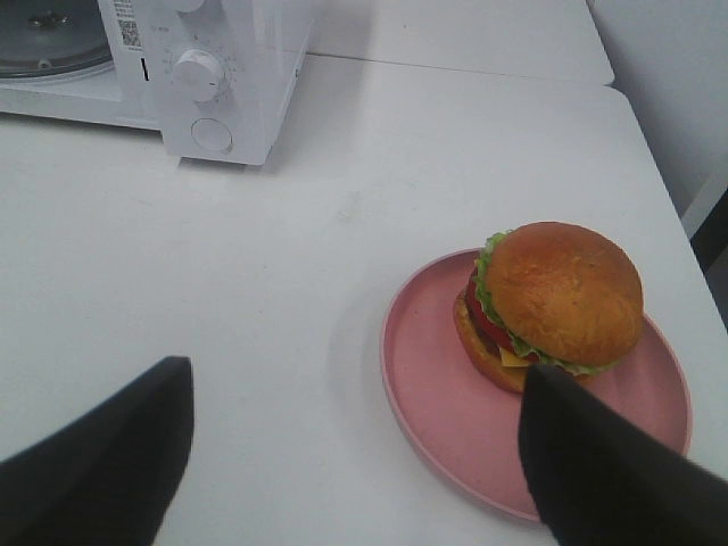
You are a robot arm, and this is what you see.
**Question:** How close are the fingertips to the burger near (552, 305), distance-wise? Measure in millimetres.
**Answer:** 245 millimetres.

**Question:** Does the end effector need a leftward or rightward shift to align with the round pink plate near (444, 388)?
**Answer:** Right.

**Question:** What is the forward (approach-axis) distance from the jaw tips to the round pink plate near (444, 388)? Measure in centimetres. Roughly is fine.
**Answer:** 22 centimetres.

